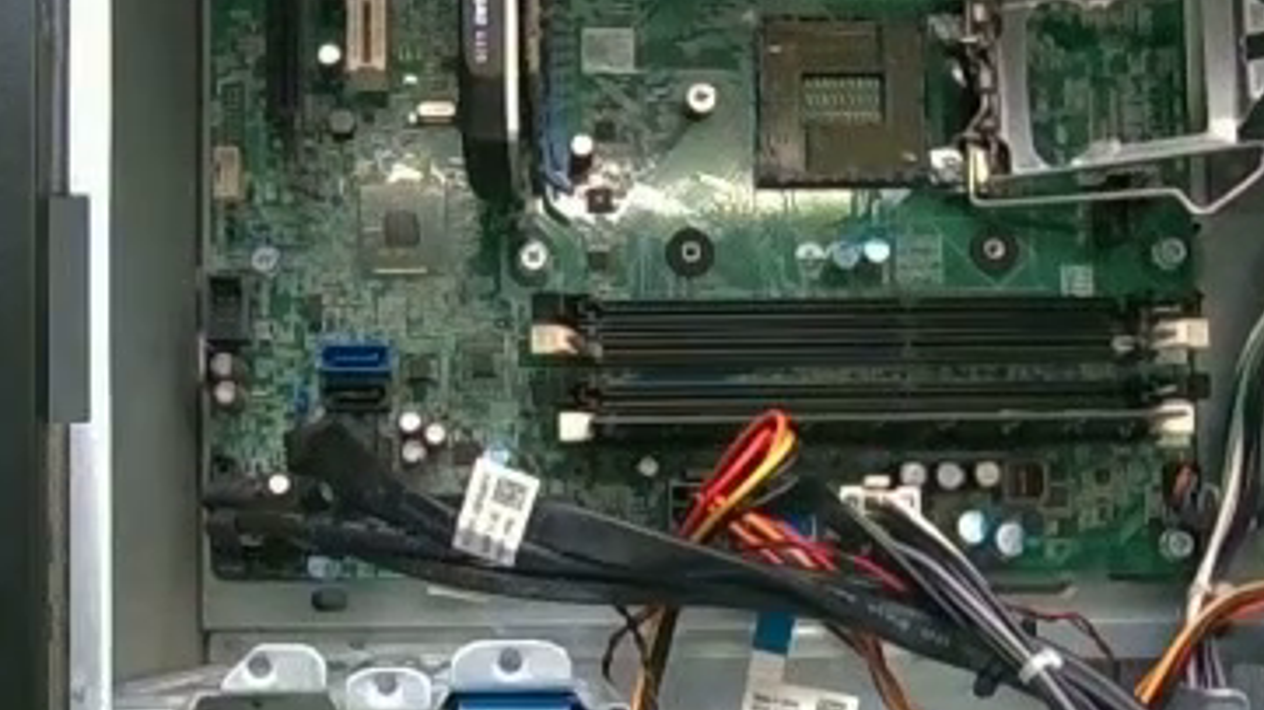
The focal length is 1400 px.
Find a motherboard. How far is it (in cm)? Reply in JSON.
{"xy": [677, 71], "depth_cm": 34.6}
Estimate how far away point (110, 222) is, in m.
0.195
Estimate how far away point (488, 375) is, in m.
0.343
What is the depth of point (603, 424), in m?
0.324
